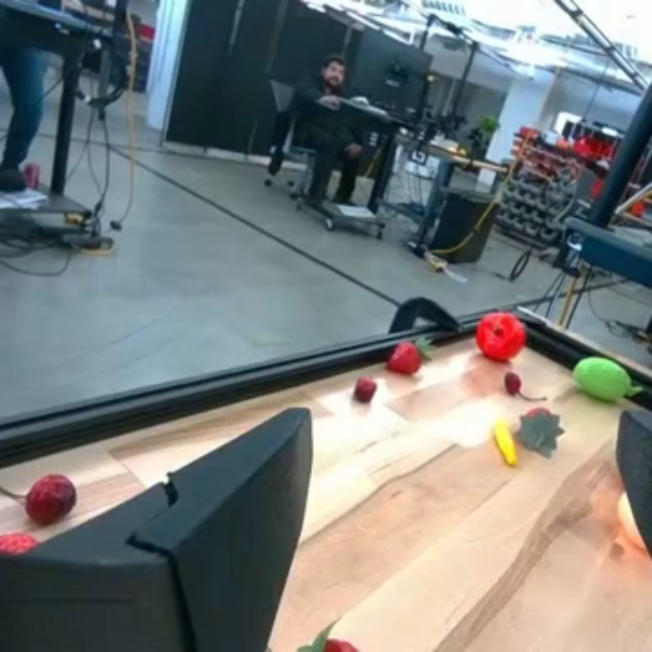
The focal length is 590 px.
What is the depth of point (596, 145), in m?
4.065
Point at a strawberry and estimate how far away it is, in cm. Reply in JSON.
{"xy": [49, 504], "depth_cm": 30.8}
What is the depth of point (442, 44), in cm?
436.9
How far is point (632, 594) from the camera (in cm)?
39.3
